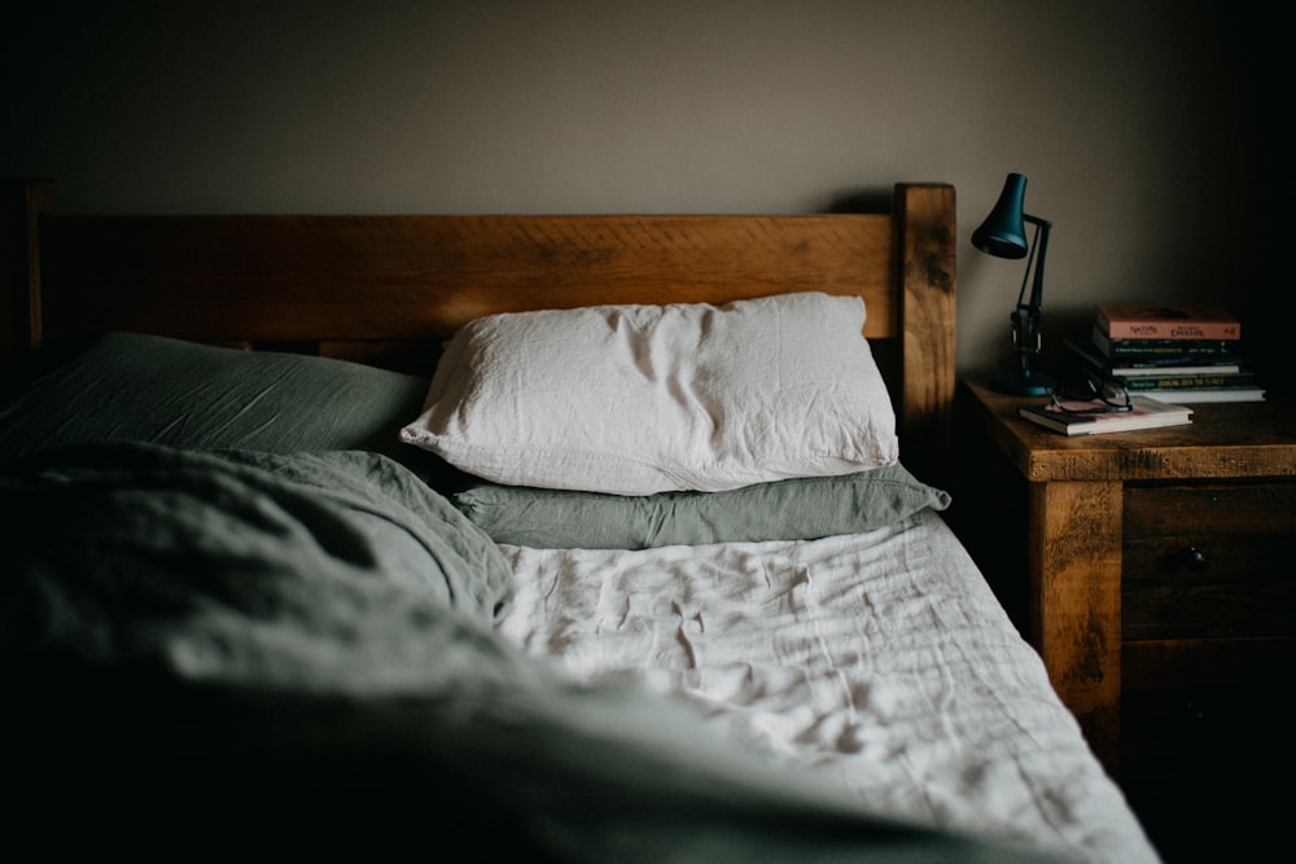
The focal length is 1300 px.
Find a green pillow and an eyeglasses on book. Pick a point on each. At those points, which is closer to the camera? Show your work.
Green pillow: at (700, 511), depth ≈ 181.2 cm
Eyeglasses on book: at (1093, 394), depth ≈ 203.6 cm
Compare the depths: 181.2 < 203.6
Closer to the camera: green pillow
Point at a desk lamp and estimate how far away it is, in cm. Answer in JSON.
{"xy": [1029, 311], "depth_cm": 210.4}
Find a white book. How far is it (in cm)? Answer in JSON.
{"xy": [1104, 416], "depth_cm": 189.6}
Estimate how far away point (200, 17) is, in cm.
219.9
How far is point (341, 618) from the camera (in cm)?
114.7
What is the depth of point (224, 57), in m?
2.209
